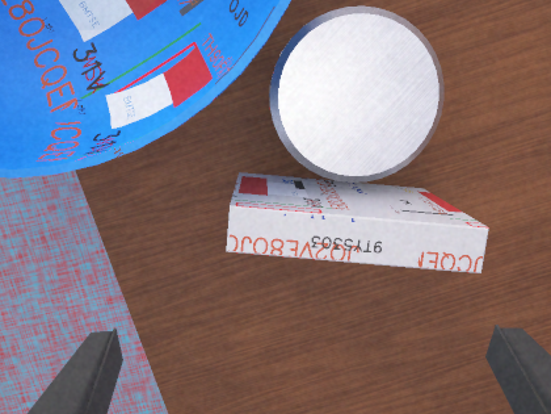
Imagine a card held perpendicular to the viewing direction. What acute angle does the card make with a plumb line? about 76°
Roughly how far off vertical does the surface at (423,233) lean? about 90°
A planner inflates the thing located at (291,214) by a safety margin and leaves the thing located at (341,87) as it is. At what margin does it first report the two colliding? about 5mm
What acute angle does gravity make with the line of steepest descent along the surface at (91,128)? about 29°
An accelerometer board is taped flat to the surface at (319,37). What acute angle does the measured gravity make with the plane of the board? about 90°
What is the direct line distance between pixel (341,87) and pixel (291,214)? about 73mm
